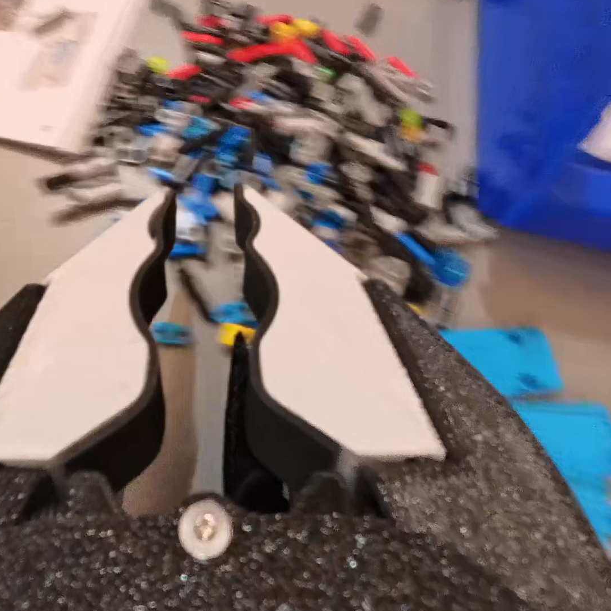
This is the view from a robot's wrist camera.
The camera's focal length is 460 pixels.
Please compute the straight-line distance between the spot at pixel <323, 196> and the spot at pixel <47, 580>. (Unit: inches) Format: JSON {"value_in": 6.4}
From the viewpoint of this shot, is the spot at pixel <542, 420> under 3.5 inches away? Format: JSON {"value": false}
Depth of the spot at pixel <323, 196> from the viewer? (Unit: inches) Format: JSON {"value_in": 7.4}
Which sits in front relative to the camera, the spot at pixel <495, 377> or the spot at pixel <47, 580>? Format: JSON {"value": "spot at pixel <47, 580>"}
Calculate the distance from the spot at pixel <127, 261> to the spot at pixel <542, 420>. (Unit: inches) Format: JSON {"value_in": 6.5}
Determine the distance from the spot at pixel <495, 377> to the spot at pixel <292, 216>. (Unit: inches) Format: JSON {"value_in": 3.7}
